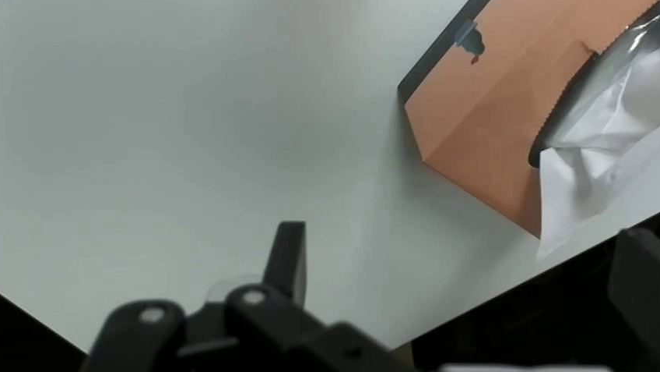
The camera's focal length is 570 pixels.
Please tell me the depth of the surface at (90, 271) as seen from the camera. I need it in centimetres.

about 54.5 cm

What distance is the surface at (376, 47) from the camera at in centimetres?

about 44.0 cm

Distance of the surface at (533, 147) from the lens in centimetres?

about 34.5 cm

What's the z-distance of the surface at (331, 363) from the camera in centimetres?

about 8.8 cm

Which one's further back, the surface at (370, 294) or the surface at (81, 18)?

the surface at (370, 294)

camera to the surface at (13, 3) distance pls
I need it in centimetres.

about 41.3 cm

